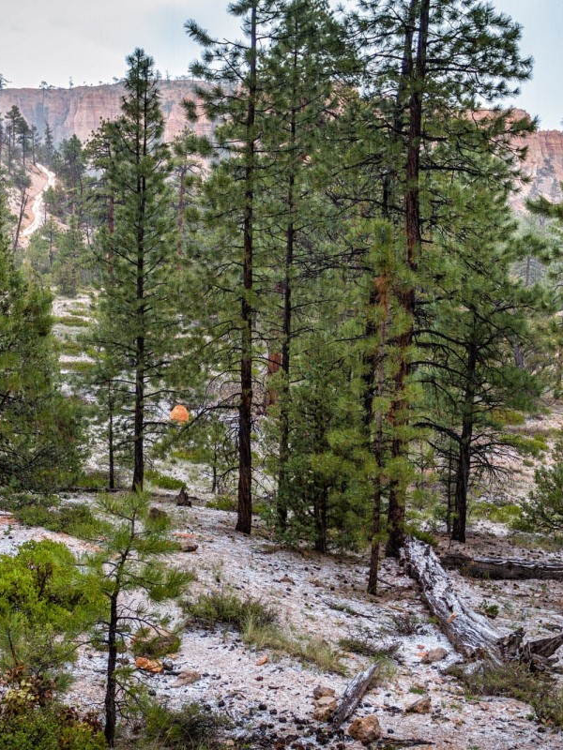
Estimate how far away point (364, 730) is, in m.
5.133
